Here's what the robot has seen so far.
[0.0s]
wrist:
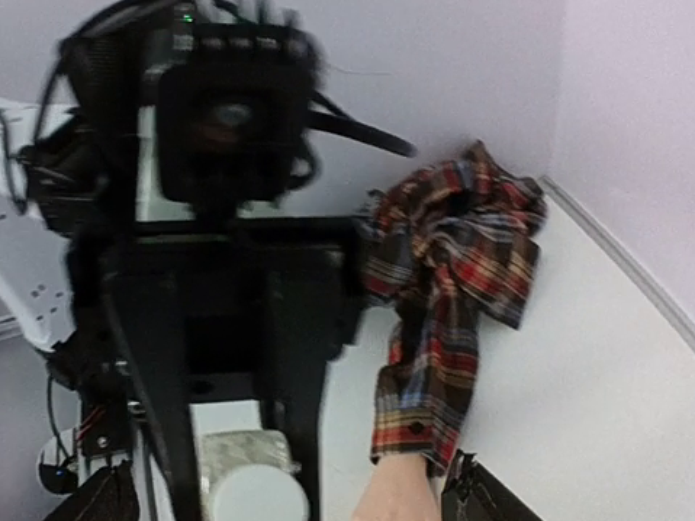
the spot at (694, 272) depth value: 23.3 inches
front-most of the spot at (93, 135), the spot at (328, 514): the spot at (93, 135)
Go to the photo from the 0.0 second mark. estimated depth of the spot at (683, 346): 22.7 inches
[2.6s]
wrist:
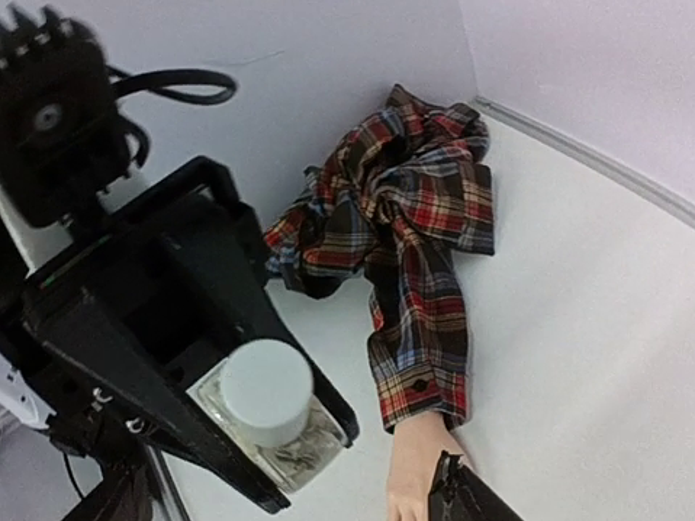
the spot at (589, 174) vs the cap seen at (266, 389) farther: the spot at (589, 174)
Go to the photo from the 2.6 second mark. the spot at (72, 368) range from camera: 4.9 inches
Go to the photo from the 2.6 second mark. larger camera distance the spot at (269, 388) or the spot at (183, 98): the spot at (183, 98)
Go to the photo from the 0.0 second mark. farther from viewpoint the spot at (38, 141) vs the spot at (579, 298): the spot at (579, 298)
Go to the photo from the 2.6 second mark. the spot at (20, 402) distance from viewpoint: 16.7 inches
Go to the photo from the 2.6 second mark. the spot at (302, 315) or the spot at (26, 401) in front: the spot at (26, 401)
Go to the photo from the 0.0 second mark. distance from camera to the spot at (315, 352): 5.3 inches
